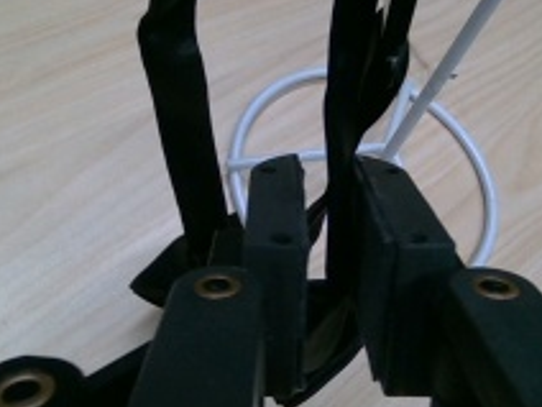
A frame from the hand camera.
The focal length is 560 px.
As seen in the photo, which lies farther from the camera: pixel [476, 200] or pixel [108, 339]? Pixel [476, 200].
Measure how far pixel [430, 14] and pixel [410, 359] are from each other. 0.317 metres.
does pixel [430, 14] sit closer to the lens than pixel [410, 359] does No.
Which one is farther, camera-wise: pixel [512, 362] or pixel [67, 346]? Pixel [67, 346].
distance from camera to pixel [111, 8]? 0.300 metres.
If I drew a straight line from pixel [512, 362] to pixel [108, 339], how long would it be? 0.186 metres.
